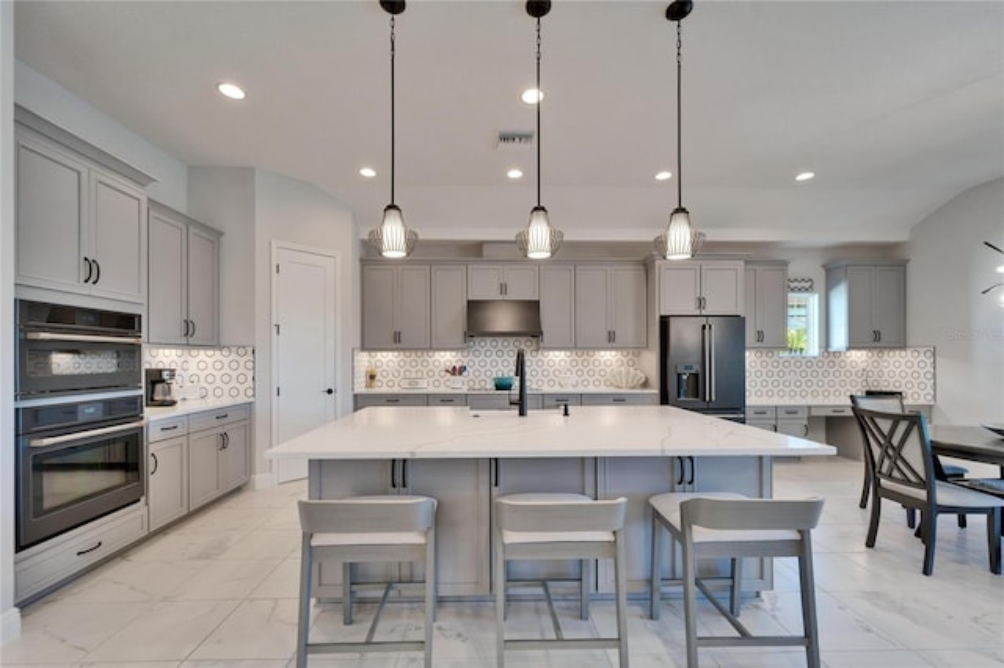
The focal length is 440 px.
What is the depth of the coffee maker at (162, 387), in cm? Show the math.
Edges: (160, 368), (160, 406)
Physical span: about 31.7 cm
Apparent span = 406 - 368 = 38 px
Depth = focal length * physical span / apparent span = 440 * 31.7 / 38 = 367.1 cm
